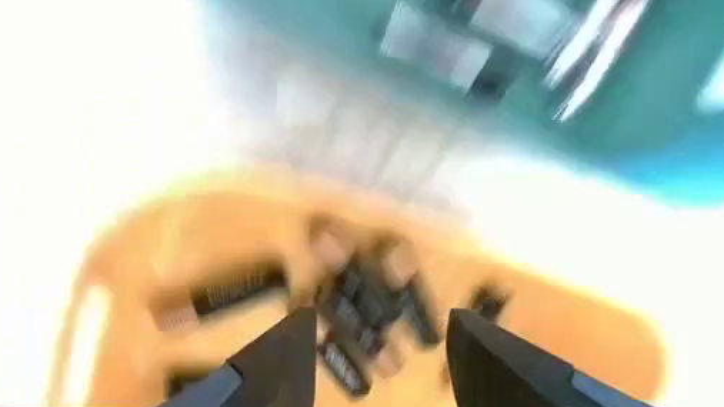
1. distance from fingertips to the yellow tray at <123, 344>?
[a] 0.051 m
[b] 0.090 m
b
